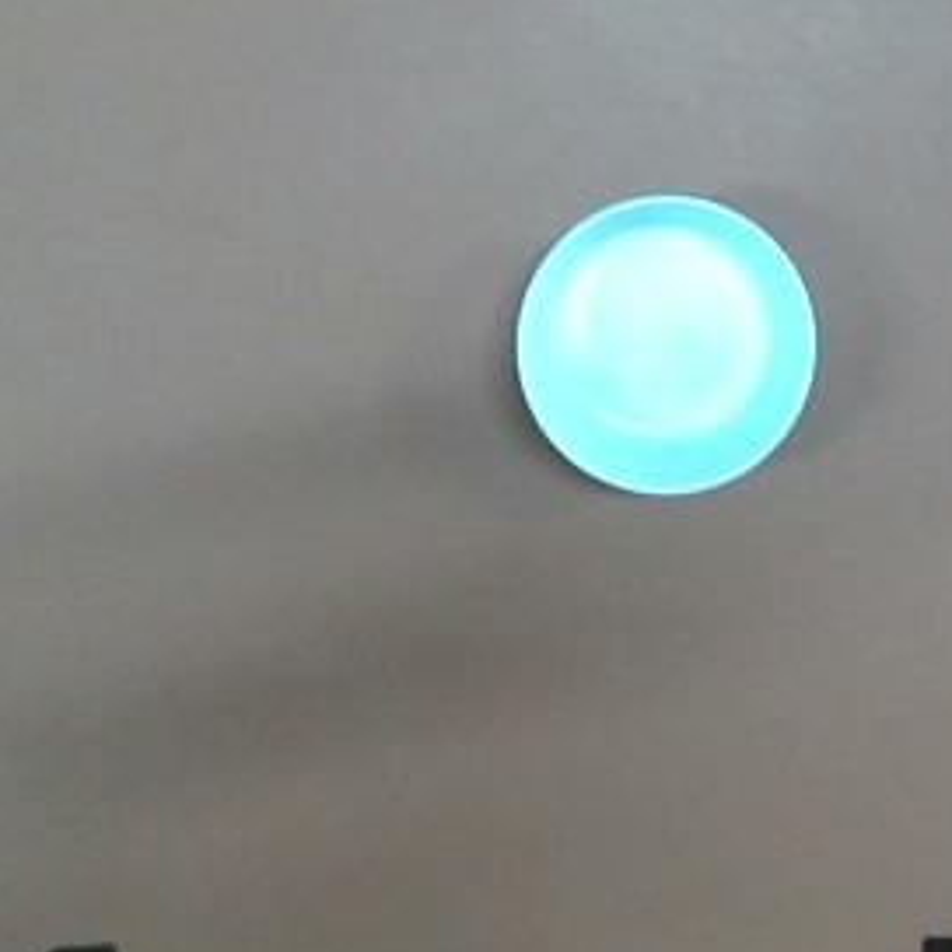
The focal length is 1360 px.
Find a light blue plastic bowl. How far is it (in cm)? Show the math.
Position in the image: (663, 344)
Edges: (665, 197), (665, 495)
Apparent size = 495 - 197 = 298 px
Physical size ~ 12.2 cm
Depth = focal length * physical size / apparent size = 1360 * 12.2 / 298 = 55.7 cm
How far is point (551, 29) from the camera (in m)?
0.56
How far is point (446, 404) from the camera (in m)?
0.59
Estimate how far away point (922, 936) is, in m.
0.64
